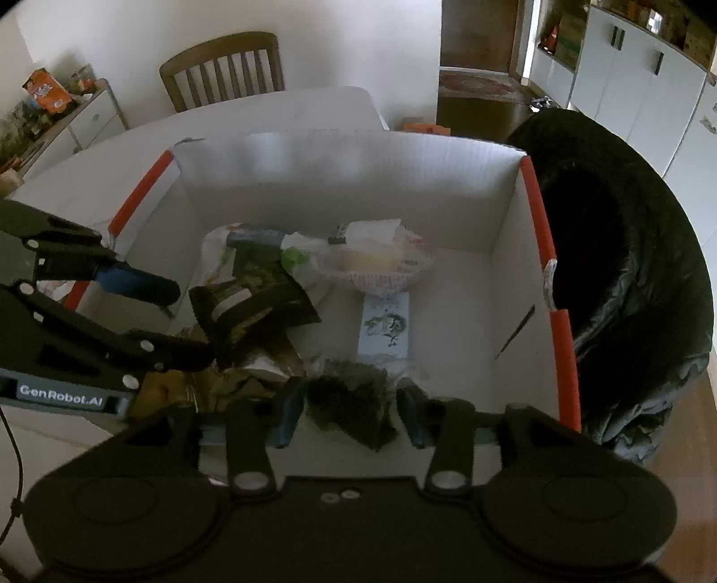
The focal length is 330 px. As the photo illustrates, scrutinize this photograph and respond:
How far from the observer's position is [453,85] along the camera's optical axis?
80.59 inches

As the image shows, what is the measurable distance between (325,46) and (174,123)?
29.32 inches

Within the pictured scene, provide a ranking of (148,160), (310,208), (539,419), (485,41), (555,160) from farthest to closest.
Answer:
(485,41), (148,160), (555,160), (310,208), (539,419)

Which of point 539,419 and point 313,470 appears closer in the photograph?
point 539,419

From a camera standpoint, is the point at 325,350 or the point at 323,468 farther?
the point at 325,350

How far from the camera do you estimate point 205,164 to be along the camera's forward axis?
0.775 ft

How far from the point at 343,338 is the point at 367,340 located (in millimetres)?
47

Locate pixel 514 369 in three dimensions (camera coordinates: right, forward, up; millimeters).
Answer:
(96, 177, -37)

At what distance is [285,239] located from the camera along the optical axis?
225mm

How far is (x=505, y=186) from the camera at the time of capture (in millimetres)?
207

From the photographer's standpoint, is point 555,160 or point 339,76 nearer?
point 555,160

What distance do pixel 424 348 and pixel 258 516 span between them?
0.201 m

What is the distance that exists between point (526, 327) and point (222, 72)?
1.294 metres

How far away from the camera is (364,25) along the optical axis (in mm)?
834

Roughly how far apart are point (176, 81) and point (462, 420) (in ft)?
4.478

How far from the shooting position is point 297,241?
0.734ft

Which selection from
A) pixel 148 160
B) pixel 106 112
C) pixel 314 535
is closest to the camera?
pixel 314 535

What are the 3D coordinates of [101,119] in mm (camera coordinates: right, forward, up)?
(-972, 866, 727)

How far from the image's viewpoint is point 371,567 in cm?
3.7

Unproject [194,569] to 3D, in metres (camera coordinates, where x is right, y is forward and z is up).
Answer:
(-0.023, 0.033, -0.038)

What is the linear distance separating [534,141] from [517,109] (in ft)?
6.754

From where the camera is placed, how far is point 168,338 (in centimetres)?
14.1

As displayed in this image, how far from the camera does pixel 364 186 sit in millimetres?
238
